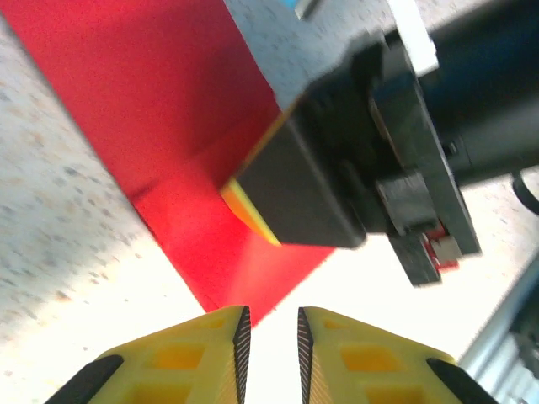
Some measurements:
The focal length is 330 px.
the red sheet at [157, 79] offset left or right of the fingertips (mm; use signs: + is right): -56
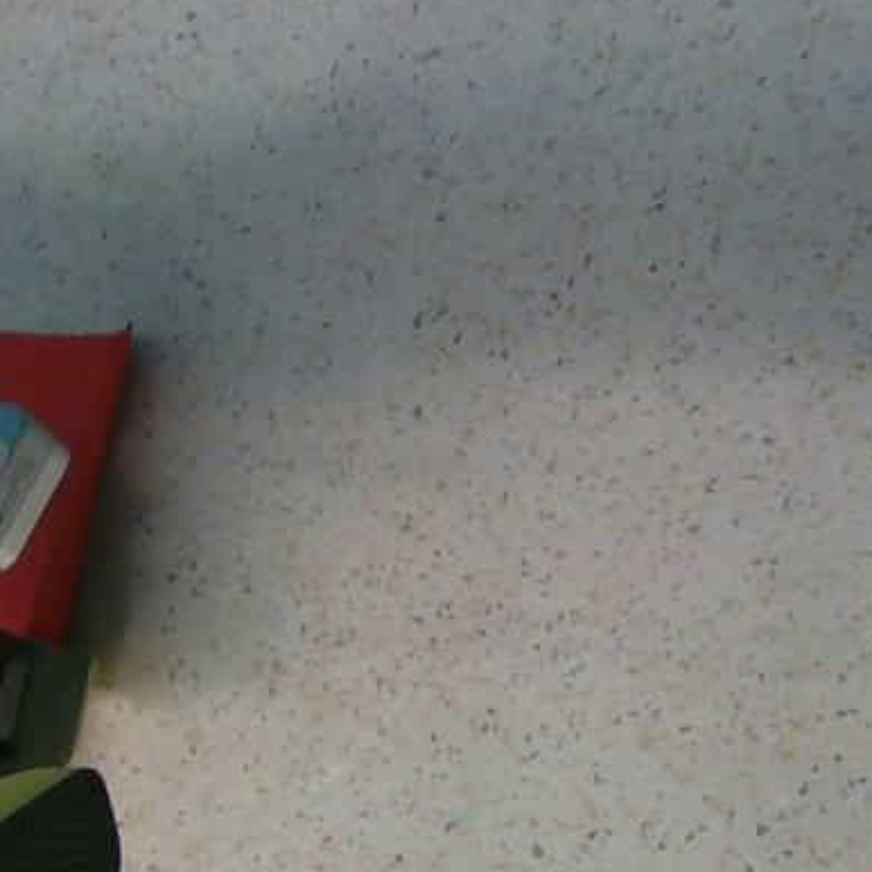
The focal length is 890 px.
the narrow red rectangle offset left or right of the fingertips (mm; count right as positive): -175
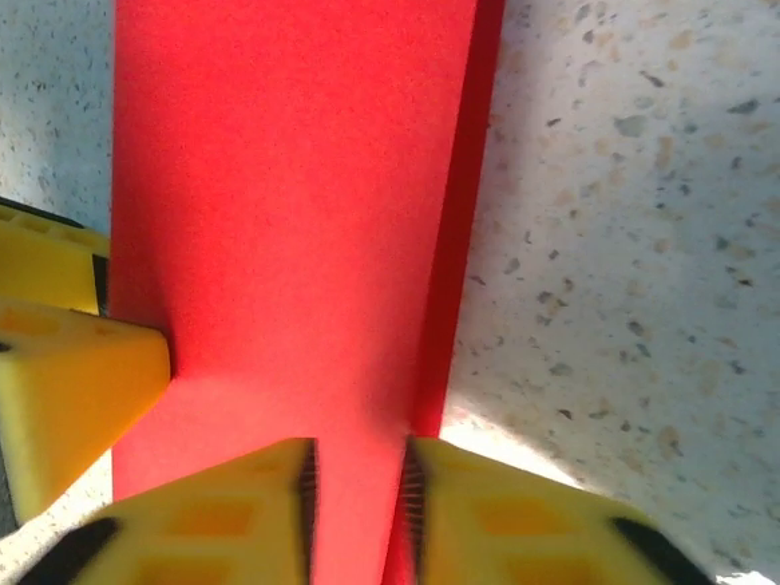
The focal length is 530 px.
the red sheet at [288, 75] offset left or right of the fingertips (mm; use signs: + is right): -14
